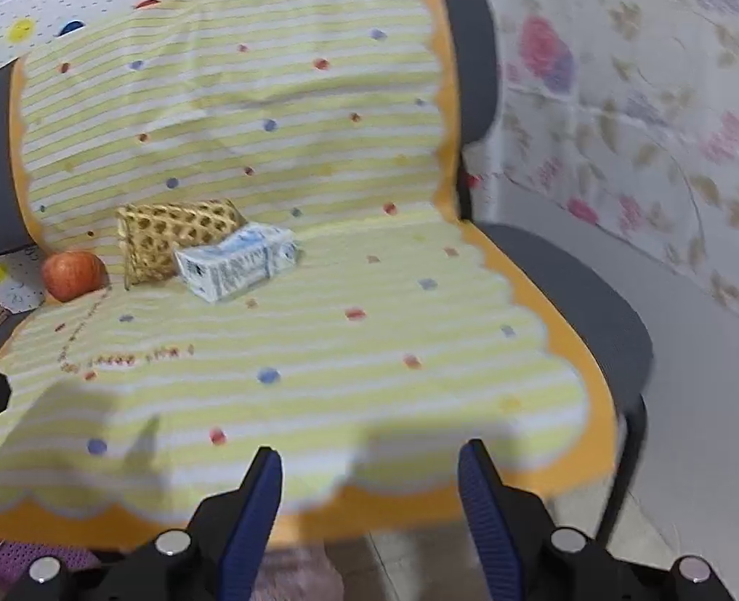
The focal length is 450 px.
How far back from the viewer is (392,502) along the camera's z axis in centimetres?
23.5

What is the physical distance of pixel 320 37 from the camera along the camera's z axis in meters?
0.465

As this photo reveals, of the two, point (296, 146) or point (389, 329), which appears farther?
point (296, 146)

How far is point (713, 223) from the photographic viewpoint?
0.419 m

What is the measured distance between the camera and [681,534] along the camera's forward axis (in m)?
0.517

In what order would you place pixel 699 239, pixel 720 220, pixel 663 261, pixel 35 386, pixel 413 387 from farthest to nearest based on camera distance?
pixel 663 261 > pixel 699 239 > pixel 720 220 > pixel 35 386 > pixel 413 387

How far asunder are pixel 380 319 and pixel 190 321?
16.3cm

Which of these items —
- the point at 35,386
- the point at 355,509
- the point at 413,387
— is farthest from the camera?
the point at 35,386

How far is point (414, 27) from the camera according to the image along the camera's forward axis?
469mm

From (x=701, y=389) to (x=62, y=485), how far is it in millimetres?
702

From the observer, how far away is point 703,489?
476 mm

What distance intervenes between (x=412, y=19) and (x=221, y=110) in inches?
9.88

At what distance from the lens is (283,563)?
327mm

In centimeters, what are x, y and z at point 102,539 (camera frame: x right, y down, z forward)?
(-17.3, 14.8, 21.9)

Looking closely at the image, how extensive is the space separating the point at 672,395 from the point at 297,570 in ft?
1.820

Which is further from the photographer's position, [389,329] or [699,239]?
[699,239]

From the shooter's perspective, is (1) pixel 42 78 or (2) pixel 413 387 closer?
(2) pixel 413 387

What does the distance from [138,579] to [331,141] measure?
50.9 centimetres

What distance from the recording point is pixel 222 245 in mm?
438

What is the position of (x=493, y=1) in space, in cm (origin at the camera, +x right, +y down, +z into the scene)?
(22.7, -56.3, 67.5)

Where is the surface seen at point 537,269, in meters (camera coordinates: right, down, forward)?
(0.156, -0.031, 0.397)

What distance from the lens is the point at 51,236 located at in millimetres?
488

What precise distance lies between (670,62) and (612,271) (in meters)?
0.333
